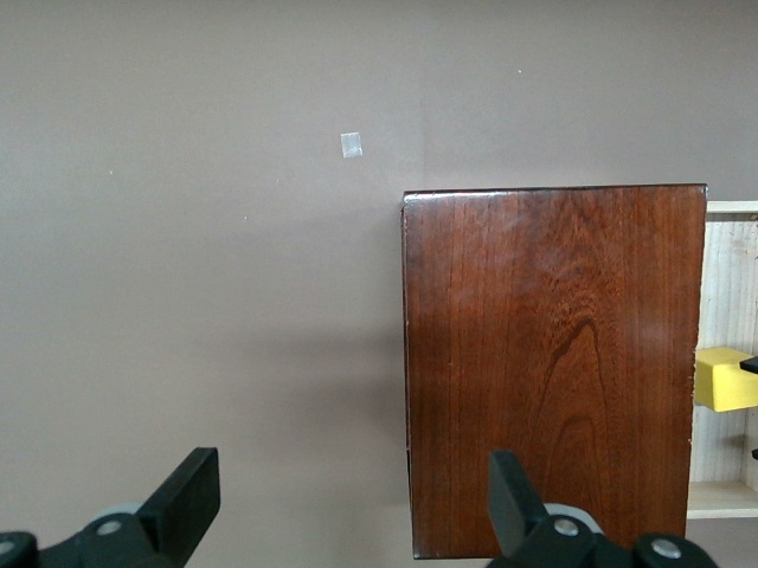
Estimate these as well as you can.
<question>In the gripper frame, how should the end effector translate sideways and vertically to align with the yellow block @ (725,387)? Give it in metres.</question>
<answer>0.346 right, 0.059 down</answer>
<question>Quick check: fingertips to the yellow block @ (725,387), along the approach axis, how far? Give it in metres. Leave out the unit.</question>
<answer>0.279</answer>
